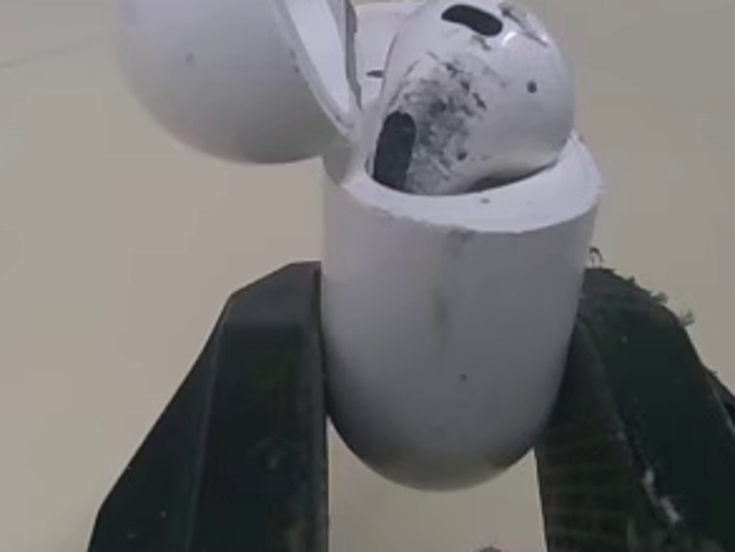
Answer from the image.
(1) Could you estimate how far the open earbud case at (455, 317) is from the camera (meters)?
Solution: 0.069
(2) Work out how far the spot at (289, 387) is from the camera's viewpoint. Measure in meters.
Solution: 0.068
(3) What's the depth to the spot at (272, 33) (meters)?
Solution: 0.062
(4) distance from camera to the spot at (515, 144) (meters)?
Solution: 0.068
(5) Report the depth value at the spot at (267, 422). Measure in meters.
Solution: 0.065
